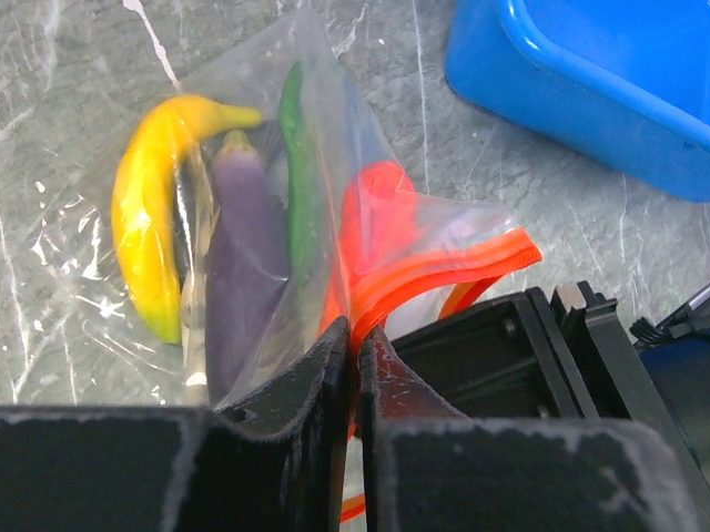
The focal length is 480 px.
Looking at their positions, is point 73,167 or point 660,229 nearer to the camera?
point 73,167

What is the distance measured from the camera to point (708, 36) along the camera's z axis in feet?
1.727

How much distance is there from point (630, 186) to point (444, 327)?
1.356 ft

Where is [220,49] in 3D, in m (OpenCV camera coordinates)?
(-0.093, -0.150, 0.335)

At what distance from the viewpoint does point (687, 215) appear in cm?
50.1

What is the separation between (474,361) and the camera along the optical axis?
154 mm

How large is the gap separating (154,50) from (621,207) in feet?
1.419

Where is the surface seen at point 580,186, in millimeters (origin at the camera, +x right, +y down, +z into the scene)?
(216, -76, 447)

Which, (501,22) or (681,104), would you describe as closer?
(501,22)

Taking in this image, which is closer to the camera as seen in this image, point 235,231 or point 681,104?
point 235,231

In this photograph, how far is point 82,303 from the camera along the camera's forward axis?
11.65 inches

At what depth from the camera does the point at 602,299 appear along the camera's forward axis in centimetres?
14.1

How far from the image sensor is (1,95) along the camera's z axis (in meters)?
0.288

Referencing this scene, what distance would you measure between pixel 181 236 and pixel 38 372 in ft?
0.374

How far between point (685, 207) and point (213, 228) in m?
0.490

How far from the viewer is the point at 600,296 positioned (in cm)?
14.2

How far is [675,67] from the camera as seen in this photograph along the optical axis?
0.504m

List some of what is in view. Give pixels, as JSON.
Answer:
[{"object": "clear crinkly zip-top bag", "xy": [62, 222]}]
